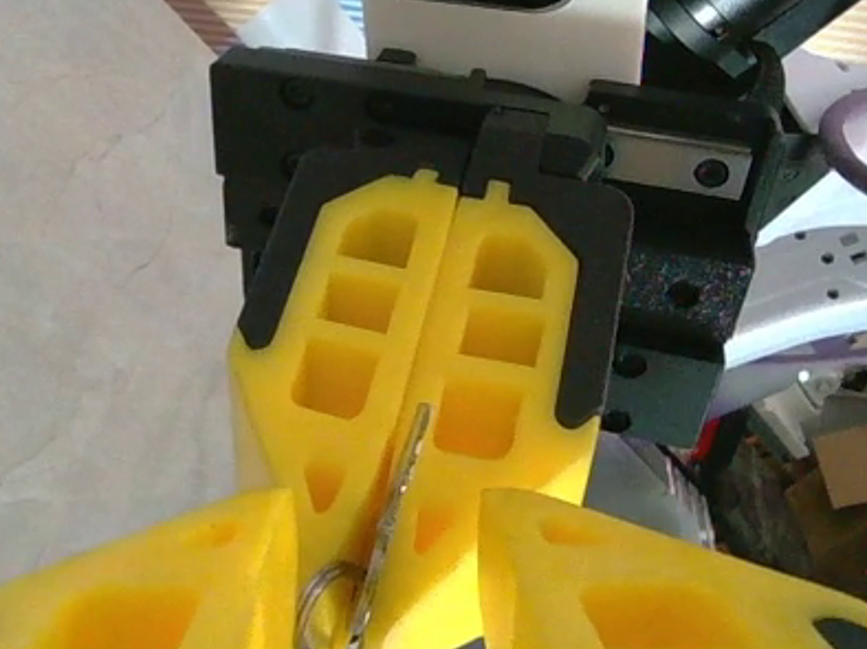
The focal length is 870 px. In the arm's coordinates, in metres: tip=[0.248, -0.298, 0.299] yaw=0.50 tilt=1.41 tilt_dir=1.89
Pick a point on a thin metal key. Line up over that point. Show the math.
Thin metal key: pixel (392, 511)
Spot straight below the gripper: (321, 566)
Gap right in the picture ≈ 0.007 m
Gap up in the picture ≈ 0.008 m
Picture right, in the arm's axes = (cos(yaw), sin(yaw)) = (cos(0.50), sin(0.50)) = (0.878, 0.479)
Picture up, in the arm's axes = (-sin(yaw), cos(yaw)) = (-0.479, 0.878)
Move = gap right × picture right + gap up × picture up = 0.007 × (0.878, 0.479) + 0.008 × (-0.479, 0.878) = (0.002, 0.010) m
Target = tip + move = (0.248, -0.298) + (0.002, 0.010) = (0.250, -0.288) m
Length of the move = √(0.002² + 0.010²) = 0.010 m
Lined up before the move (within 0.02 m)? 0.010 < 0.02, so yes
